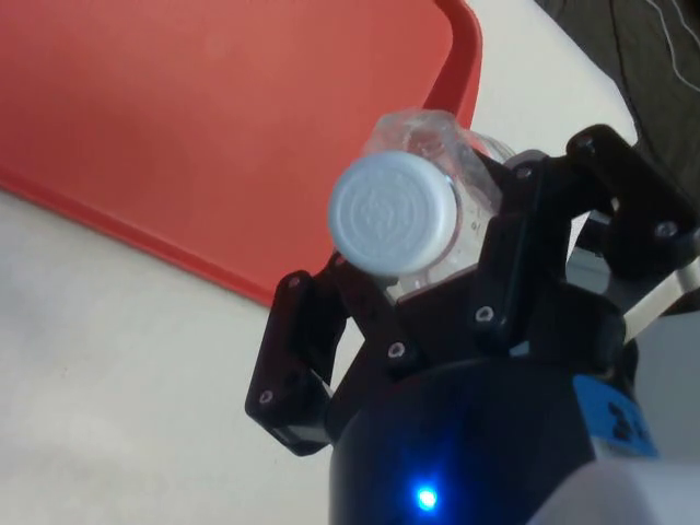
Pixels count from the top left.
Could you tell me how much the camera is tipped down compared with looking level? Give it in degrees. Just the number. 52
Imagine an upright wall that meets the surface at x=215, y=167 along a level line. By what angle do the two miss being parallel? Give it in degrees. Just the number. 89
